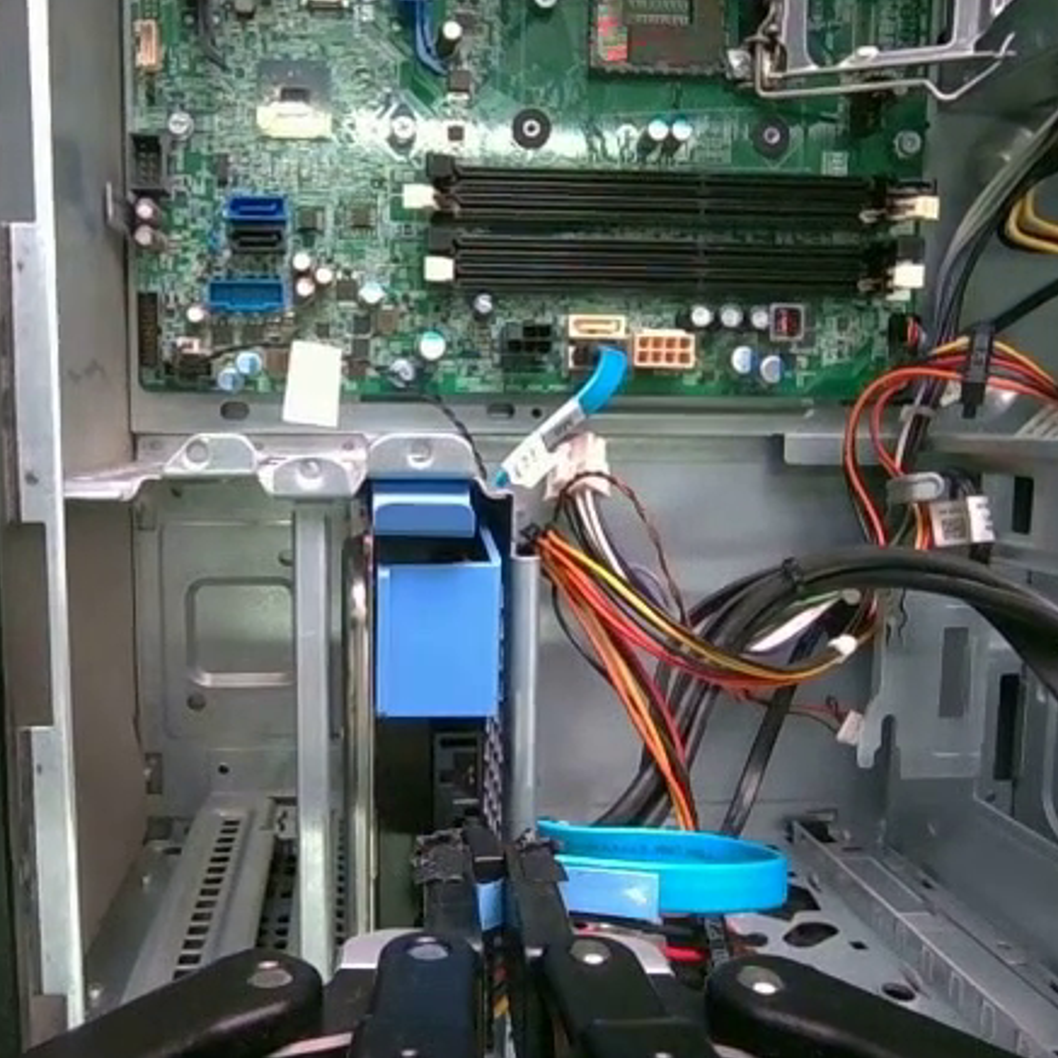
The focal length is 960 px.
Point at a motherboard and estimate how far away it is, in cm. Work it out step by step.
Pixel: (470, 158)
Endpoints: (129, 164), (921, 164)
Span in pixels = 921 − 129 = 792 px
Physical span ≈ 24.8 cm
Depth = focal length × physical span / span in pixels = 960 × 24.8 / 792 = 30.1 cm
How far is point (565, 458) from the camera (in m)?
0.307
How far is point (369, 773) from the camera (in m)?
0.171
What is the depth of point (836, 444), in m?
0.315
